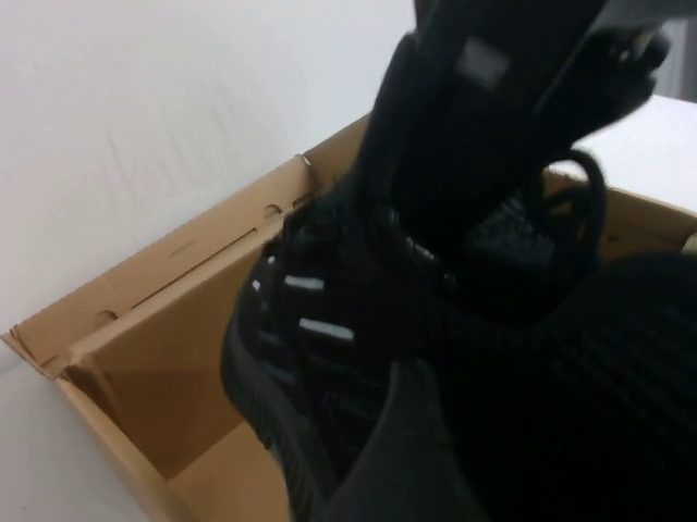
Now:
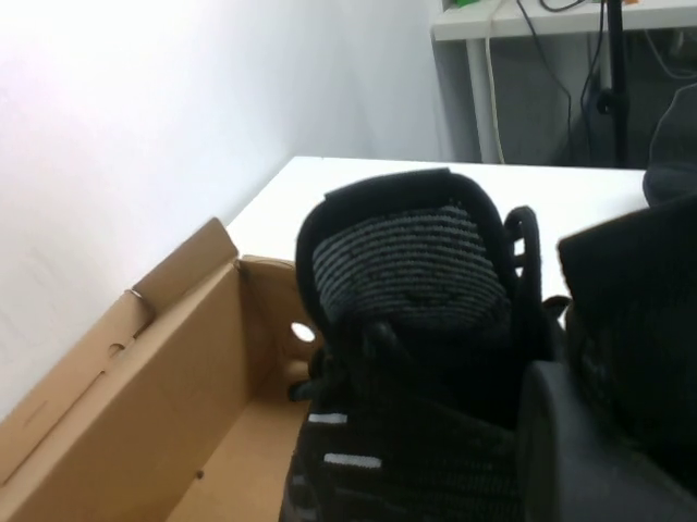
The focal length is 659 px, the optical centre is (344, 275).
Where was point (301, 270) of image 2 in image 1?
moved
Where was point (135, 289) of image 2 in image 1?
[306, 156]
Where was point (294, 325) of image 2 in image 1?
hidden
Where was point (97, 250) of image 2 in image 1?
[279, 104]
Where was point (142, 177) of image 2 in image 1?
[343, 38]
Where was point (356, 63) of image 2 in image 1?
out of view
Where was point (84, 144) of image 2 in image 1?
out of view
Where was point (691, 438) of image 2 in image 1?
on the gripper
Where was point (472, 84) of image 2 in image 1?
out of view
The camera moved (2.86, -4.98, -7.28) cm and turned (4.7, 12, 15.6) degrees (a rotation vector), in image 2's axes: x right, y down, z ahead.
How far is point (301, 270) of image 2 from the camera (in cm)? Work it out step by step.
Same point in image 1: it moved, so can't triangulate
Estimated depth ≈ 16.7 cm
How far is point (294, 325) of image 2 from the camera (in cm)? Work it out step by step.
Same point in image 1: hidden, so can't triangulate
Estimated depth ≈ 63.0 cm
